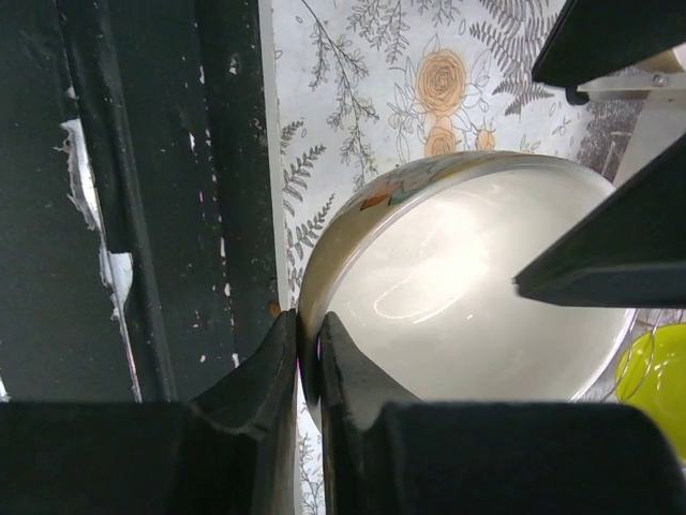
<question>what depth is the bowl located at (464, 290) at</question>
<answer>7.4 inches.</answer>
<question>which of pixel (613, 147) and pixel (301, 461) does the camera see from farther away</question>
<answer>Pixel (613, 147).</answer>
<question>How far away does pixel (244, 172) sit from the point where this was shot?</question>
<answer>9.9 inches.</answer>
<question>how far away is pixel (244, 172) from the bowl located at (464, 290)</question>
<answer>5.3 inches.</answer>
